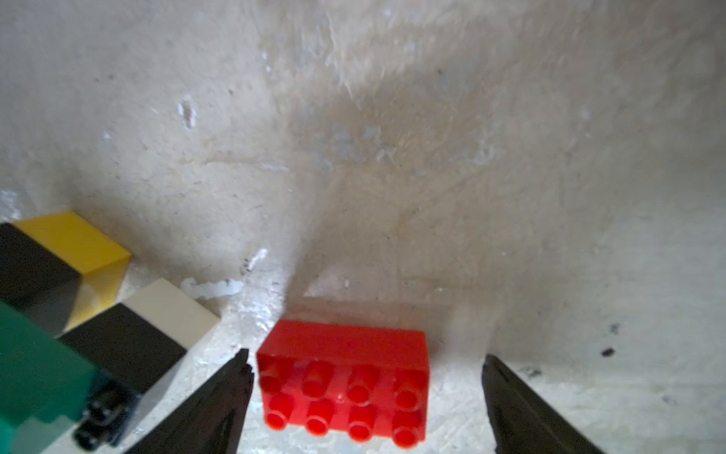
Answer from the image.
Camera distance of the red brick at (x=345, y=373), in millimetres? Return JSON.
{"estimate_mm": 92}
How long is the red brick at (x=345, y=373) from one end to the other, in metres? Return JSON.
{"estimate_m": 0.062}
